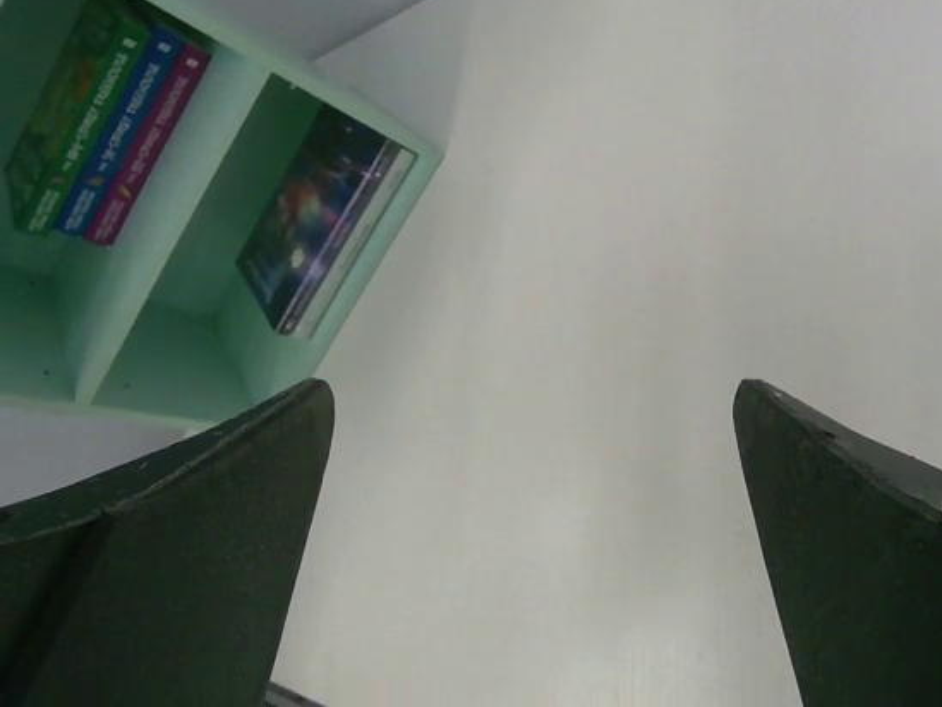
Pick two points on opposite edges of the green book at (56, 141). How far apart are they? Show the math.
Actual size ≈ 20.6 cm
Edges: (15, 225), (126, 2)
Size in the image = √((126 - 15)² + (225 - 2)²) = 249 px
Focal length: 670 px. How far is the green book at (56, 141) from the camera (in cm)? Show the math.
Depth = focal length × actual size / size in the image = 670 × 20.6 / 249 = 55.4 cm
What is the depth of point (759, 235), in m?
0.418
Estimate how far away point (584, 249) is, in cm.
50.4
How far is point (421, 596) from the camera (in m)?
0.511
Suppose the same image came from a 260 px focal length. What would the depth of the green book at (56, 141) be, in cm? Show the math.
Depth = focal length × actual size / size in the image = 260 × 20.6 / 249 = 21.5 cm
